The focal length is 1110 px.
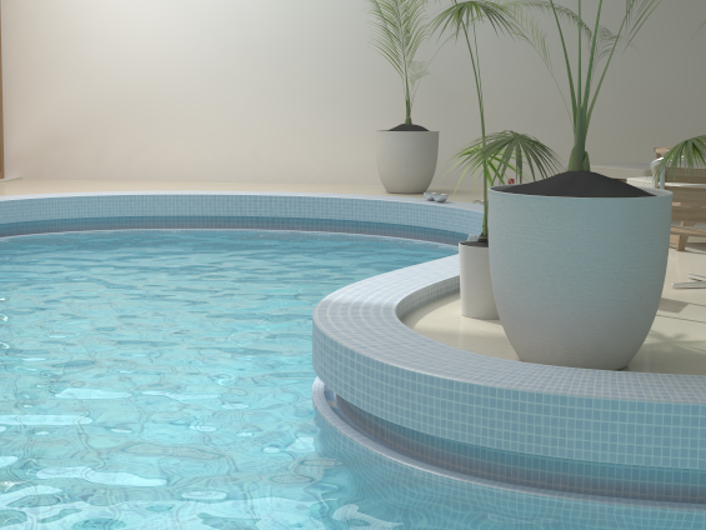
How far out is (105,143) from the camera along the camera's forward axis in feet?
42.0

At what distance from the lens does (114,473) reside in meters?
3.66

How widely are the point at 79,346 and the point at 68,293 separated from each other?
5.10ft

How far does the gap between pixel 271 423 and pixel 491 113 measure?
8562mm

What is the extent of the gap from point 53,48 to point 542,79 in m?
5.63

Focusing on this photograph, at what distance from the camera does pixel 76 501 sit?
3.39 meters

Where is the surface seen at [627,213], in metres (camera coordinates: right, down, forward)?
(0.94, -0.18, 3.85)

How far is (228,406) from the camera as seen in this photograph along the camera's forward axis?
4.46 m

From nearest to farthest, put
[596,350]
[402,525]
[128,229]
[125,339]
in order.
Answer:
[402,525], [596,350], [125,339], [128,229]

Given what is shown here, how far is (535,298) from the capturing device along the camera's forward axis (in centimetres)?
397

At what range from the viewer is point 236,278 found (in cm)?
761

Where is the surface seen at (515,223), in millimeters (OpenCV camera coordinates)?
(573, -150, 3968)

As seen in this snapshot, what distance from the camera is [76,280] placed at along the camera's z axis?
24.3ft

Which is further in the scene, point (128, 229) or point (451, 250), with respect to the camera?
point (128, 229)

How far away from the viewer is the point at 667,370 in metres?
4.13

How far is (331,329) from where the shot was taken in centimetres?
435

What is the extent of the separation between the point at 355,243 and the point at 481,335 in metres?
4.91

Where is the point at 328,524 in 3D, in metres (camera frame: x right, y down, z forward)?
(-0.08, 0.76, 3.27)

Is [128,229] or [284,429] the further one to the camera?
[128,229]

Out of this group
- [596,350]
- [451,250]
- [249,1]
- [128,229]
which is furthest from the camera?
[249,1]

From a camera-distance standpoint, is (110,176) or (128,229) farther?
(110,176)

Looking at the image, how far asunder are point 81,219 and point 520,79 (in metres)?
5.08

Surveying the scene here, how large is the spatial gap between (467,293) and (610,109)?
7707mm
